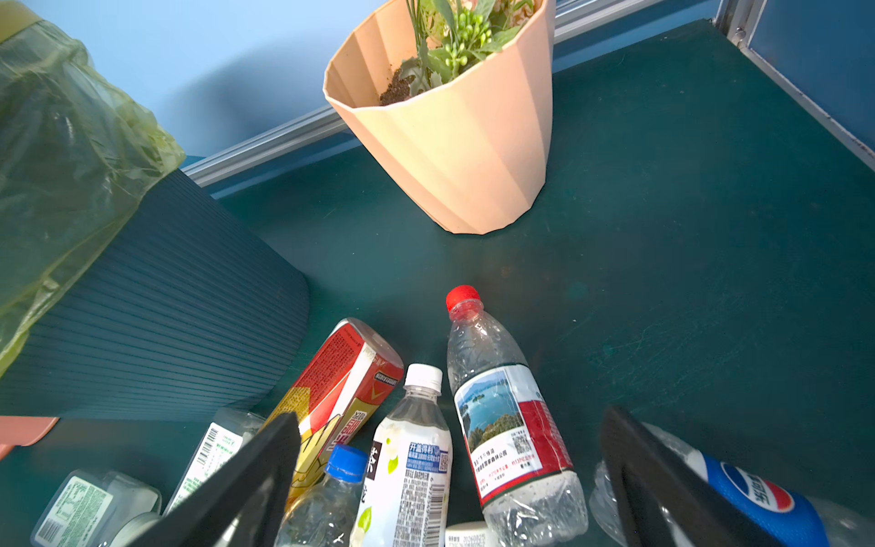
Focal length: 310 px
is the white-labelled bottle at pixel <407, 464> on the right of the claw? Answer yes or no.
no
For the white-labelled bottle at pixel <407, 464> to end up at the Pepsi bottle at pixel <758, 497>, does it shift right or left?
right
Judging by the photo, is the Pepsi bottle at pixel <758, 497> more to the left or more to the right than the red-capped bottle at pixel <506, 416>?
right
